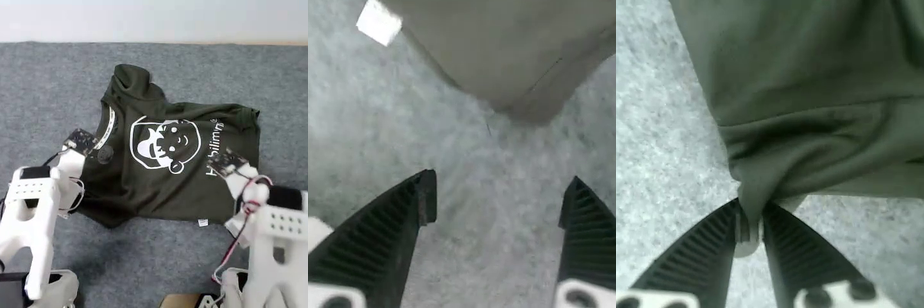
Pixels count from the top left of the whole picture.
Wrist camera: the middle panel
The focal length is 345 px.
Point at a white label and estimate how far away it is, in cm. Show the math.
Location: (379, 19)
Edges: (363, 10), (397, 33)
Size in pixels = sqrt((397 - 363)**2 + (33 - 10)**2) = 41 px
Actual size ~ 1.7 cm
Distance = focal length * actual size / size in pixels = 345 * 1.7 / 41 = 14.3 cm
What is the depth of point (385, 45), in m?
0.151
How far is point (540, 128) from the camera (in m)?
0.167
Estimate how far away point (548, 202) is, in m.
0.183
